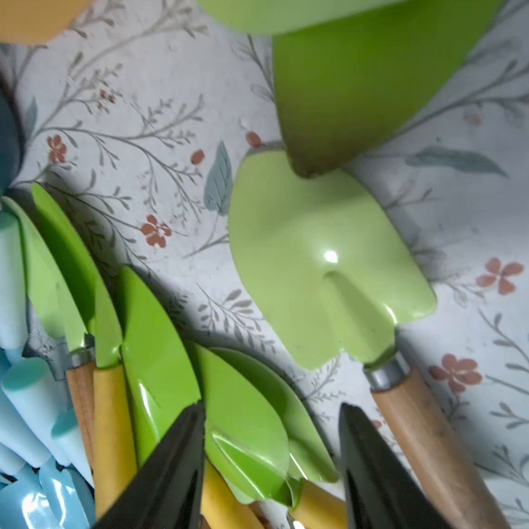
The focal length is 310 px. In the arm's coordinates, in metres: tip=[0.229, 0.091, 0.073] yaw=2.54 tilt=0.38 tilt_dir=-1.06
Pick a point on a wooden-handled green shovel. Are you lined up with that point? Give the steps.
Wooden-handled green shovel: at (325, 270)
Going straight down, the gripper lands at: (320, 322)
Gap right in the image ≈ 0.001 m
Gap up in the image ≈ 0.024 m
Image right, in the arm's axes = (cos(yaw), sin(yaw)) = (cos(2.54), sin(2.54)) = (-0.824, 0.566)
Image up, in the arm's axes = (-sin(yaw), cos(yaw)) = (-0.566, -0.824)
Move = gap right × image right + gap up × image up = 0.001 × (-0.824, 0.566) + 0.024 × (-0.566, -0.824) = (-0.014, -0.019) m
Goal = tip + move = (0.229, 0.091) + (-0.014, -0.019) = (0.215, 0.072) m
Length of the move = √((-0.014)² + (-0.019)²) = 0.024 m
Lined up (within 0.02 m)? 0.024 ≥ 0.02, so no
